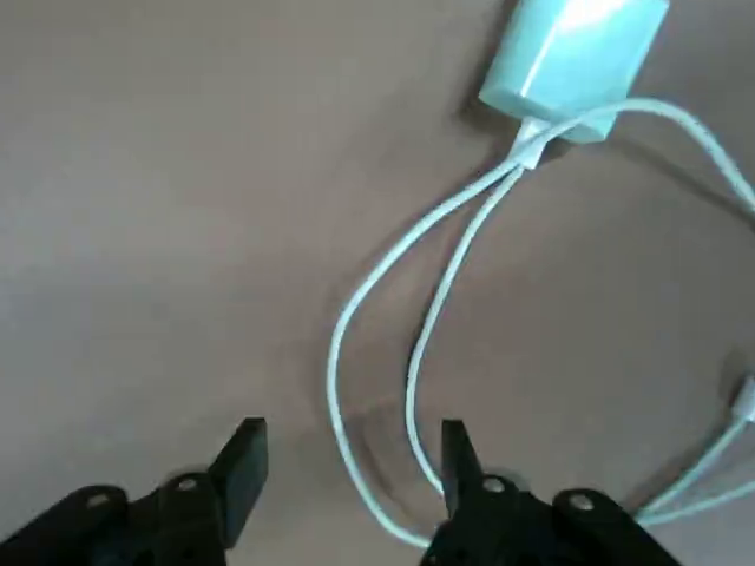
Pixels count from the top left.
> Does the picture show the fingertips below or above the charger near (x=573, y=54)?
below
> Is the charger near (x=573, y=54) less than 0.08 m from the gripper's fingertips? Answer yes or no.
no
